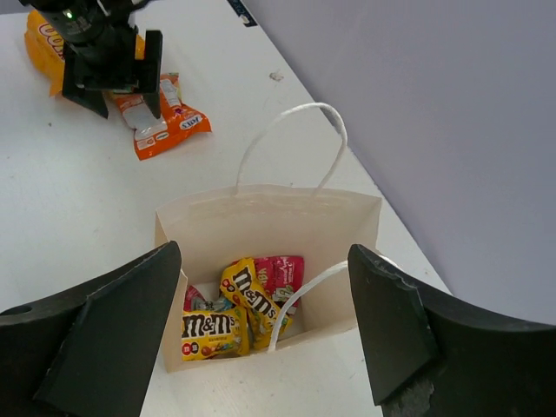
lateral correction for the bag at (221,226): Left
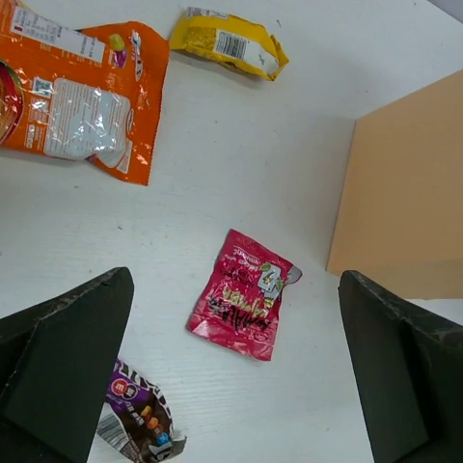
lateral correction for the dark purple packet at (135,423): Left
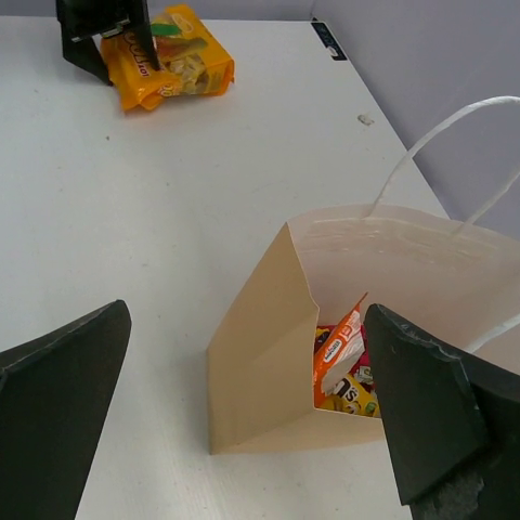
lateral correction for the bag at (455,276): Right
